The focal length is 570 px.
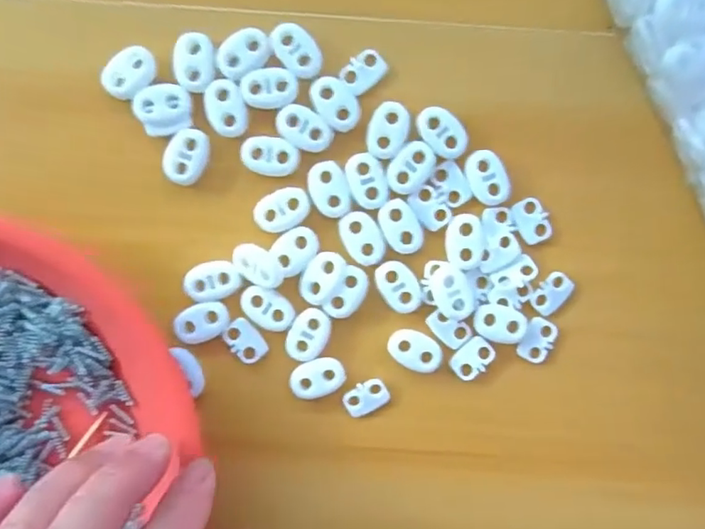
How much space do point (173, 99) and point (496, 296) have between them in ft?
0.49

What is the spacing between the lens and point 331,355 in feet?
0.77

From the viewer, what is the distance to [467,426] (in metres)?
0.24

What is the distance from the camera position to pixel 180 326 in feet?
0.78

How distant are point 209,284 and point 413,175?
9.3 centimetres

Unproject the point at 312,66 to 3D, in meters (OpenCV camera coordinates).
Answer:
(-0.015, -0.078, 0.226)

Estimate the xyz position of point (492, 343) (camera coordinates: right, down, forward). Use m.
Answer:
(0.058, 0.033, 0.230)

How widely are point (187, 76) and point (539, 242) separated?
0.508 ft

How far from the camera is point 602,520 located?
23.9cm

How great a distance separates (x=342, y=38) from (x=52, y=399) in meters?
0.19

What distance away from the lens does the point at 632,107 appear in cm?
23.1

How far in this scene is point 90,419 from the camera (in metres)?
0.24

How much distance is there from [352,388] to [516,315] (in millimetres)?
74

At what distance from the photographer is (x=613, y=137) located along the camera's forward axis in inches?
9.22

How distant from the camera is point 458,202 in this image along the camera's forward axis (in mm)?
229

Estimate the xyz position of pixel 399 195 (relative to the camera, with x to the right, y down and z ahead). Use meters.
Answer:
(0.020, -0.028, 0.229)

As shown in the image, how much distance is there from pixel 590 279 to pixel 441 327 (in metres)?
0.07

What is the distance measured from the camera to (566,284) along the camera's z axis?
8.99 inches
